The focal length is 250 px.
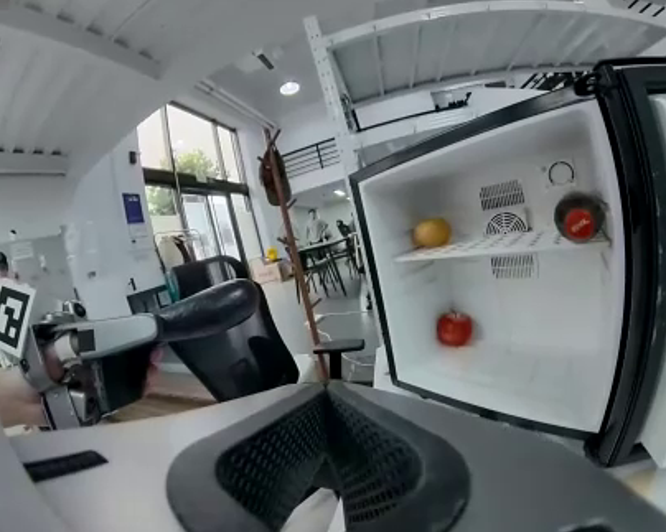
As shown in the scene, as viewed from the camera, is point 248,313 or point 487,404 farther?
point 487,404

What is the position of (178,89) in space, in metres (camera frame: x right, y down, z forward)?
(-1.236, -1.415, 1.544)

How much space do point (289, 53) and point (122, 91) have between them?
3418 millimetres

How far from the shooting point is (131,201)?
280.7 cm

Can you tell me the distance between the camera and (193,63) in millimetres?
1396

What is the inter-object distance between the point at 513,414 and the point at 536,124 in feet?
1.36

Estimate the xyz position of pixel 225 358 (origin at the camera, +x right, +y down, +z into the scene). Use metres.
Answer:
(-0.404, 0.349, 0.864)

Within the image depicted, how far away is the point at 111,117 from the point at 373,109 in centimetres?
234.6

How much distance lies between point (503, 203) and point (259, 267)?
17.981 ft

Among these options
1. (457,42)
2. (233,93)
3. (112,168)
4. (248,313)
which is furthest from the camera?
(233,93)

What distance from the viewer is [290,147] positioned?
235.28 inches

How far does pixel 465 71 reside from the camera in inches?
41.25

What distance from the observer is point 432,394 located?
0.44 metres

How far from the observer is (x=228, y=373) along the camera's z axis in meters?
0.85

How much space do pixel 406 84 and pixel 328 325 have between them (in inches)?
81.65

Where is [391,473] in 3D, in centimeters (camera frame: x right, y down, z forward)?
(1.9, 6.8, 6.7)

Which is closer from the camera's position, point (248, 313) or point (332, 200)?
point (248, 313)

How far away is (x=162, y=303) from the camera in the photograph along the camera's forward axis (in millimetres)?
3054

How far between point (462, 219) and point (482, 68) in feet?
3.99

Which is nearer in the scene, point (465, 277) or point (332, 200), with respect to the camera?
point (465, 277)

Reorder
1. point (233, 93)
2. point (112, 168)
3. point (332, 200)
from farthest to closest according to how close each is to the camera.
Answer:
point (332, 200) > point (233, 93) > point (112, 168)

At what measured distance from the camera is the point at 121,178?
105.10 inches

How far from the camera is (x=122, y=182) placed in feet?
8.83
